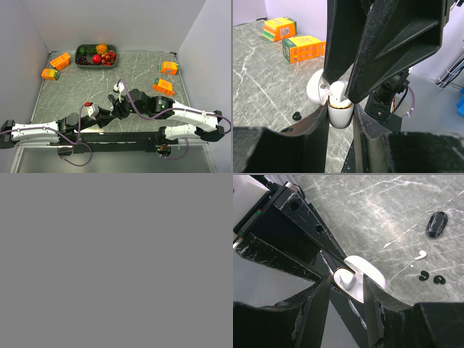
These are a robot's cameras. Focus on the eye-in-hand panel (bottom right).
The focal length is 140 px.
<question>In which direction and by how much should the end effector translate sideways to align with the white earbud @ (348, 279)?</question>
<answer>0.3 cm to the right</answer>
<question>If I'm looking through this camera, how far away is the white earbud @ (348, 279)?
[1] 58.4 cm
[2] 115.2 cm
[3] 29.6 cm
[4] 15.0 cm</question>
<answer>[4] 15.0 cm</answer>
